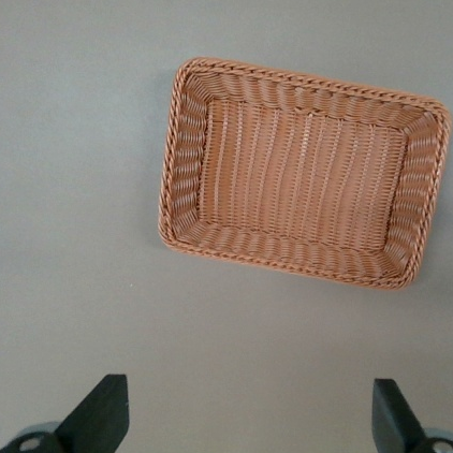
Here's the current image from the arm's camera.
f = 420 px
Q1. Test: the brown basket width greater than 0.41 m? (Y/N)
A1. N

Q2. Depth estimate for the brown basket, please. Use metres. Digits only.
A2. 0.580

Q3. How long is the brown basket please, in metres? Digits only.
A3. 0.342

